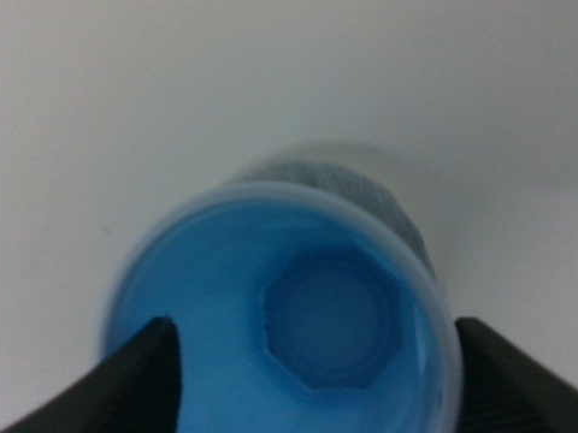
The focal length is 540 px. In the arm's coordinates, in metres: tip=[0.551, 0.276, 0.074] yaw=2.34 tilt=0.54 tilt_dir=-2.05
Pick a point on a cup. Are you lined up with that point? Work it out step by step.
Cup: pixel (293, 319)
Spot straight below the gripper: (332, 347)
Gap right in the image ≈ -0.012 m
Gap up in the image ≈ 0.009 m
Image right, in the arm's axes = (cos(yaw), sin(yaw)) = (cos(2.34), sin(2.34)) = (-0.696, 0.718)
Image up, in the arm's axes = (-sin(yaw), cos(yaw)) = (-0.718, -0.696)
Move = gap right × image right + gap up × image up = -0.012 × (-0.696, 0.718) + 0.009 × (-0.718, -0.696) = (0.002, -0.015) m
Goal = tip + move = (0.551, 0.276) + (0.002, -0.015) = (0.553, 0.261) m
Distance to move = √(0.002² + (-0.015)²) = 0.015 m
Lined up (within 0.02 m)? 0.015 < 0.02, so yes
